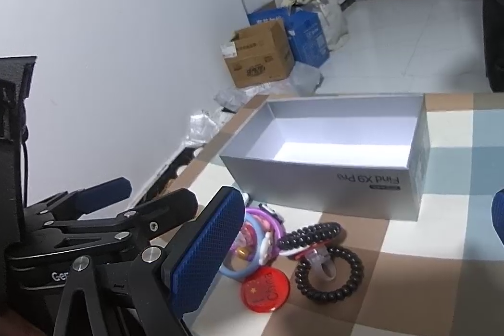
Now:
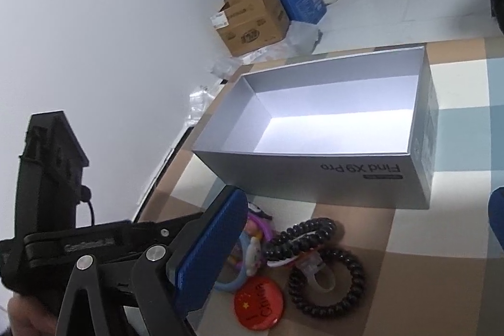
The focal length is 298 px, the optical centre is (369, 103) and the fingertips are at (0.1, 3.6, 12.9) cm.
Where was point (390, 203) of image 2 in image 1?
[385, 215]
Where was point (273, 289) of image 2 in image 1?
[280, 277]
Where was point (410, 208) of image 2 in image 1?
[402, 219]
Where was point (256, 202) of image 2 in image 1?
[270, 207]
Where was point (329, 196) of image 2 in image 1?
[334, 207]
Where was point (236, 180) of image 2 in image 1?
[253, 186]
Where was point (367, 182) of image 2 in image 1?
[371, 192]
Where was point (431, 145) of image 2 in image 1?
[423, 171]
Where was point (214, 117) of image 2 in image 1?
[239, 132]
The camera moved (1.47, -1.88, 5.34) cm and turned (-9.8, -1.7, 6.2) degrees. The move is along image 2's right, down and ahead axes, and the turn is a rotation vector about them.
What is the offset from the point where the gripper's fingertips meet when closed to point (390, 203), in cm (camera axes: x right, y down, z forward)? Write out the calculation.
Same point in image 1: (385, 215)
Lens distortion: small
Without the rotation = (385, 215) rotated by (9.8, 1.7, -6.2) degrees = (402, 157)
Parallax in y = 157 - 203 = -46 px
Pixels from centre = 157 - 103 = 54 px
Depth = (focal length * move down - pixels from centre * move ahead) / parallax = (298 * (-1.88) - 54 * 5.34) / (-46) = (-560.24 - 288.36) / (-46) = -848.6 / (-46) = 18.4 cm
Right of the camera ≈ 1.3 cm
Down from the camera ≈ 6.4 cm
Offset = (right, down, depth) - fingertips = (1.3, 6.4, 18.4) - (0.1, 3.6, 12.9) = (1.2, 2.8, 5.5) cm
Between the fingers? no
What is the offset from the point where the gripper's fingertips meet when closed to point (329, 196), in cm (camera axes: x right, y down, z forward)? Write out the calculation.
Same point in image 1: (334, 207)
Lens distortion: small
Without the rotation = (334, 207) rotated by (9.8, 1.7, -6.2) degrees = (352, 155)
Parallax in y = 155 - 196 = -41 px
Pixels from centre = 155 - 103 = 52 px
Depth = (focal length * move down - pixels from centre * move ahead) / parallax = (298 * (-1.88) - 52 * 5.34) / (-41) = (-560.24 - 277.68) / (-41) = -837.92 / (-41) = 20.4 cm
Right of the camera ≈ -2.9 cm
Down from the camera ≈ 6.6 cm
Offset = (right, down, depth) - fingertips = (-2.9, 6.6, 20.4) - (0.1, 3.6, 12.9) = (-3.0, 3.0, 7.5) cm
Between the fingers? no
